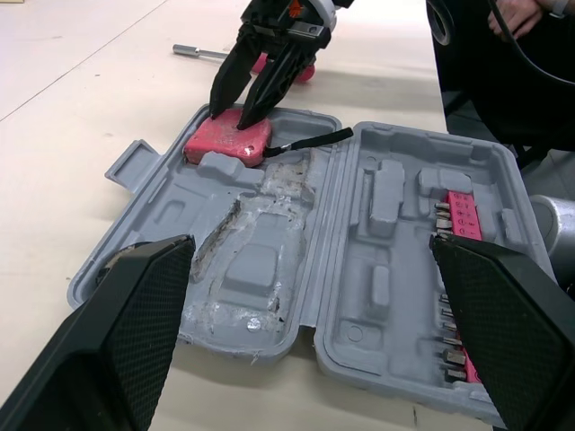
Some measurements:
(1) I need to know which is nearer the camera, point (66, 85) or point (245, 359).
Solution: point (245, 359)
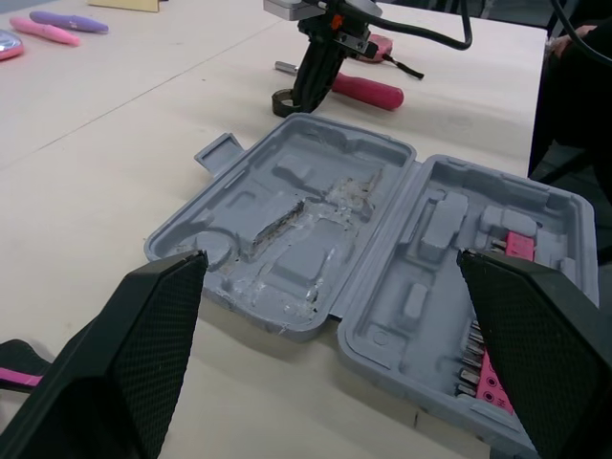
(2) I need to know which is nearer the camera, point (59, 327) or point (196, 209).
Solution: point (59, 327)
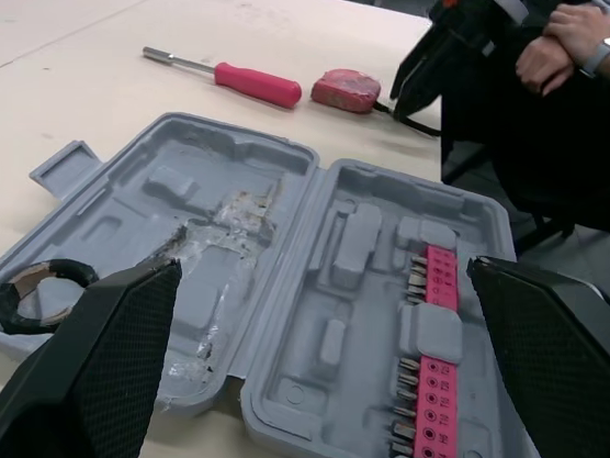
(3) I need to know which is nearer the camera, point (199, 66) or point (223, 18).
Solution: point (199, 66)
